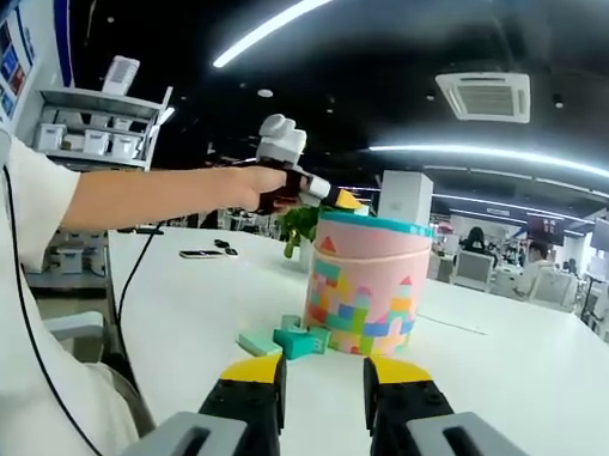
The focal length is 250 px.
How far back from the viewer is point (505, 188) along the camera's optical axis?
4432 millimetres

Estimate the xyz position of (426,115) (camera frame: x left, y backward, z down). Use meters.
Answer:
(-1.644, -2.910, -1.573)

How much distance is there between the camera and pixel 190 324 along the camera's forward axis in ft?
1.135

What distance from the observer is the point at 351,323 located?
0.338 meters

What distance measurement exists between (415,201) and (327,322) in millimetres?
5154

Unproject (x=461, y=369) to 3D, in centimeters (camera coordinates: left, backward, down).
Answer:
(-24.1, -28.6, 21.5)

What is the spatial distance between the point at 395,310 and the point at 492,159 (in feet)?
15.591

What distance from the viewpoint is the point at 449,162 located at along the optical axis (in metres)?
4.297

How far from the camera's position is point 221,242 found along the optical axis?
1.144 meters

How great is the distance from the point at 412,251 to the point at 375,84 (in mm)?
2950

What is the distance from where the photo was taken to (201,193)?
1.034 feet

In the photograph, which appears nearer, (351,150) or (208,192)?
(208,192)

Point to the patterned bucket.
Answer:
(365, 291)

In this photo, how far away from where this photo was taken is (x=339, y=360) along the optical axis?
0.313 meters

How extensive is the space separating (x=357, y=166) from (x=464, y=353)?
553.7 cm

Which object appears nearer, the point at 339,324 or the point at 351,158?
the point at 339,324

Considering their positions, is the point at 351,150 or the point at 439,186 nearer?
the point at 351,150

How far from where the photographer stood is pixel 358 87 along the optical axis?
9.073ft
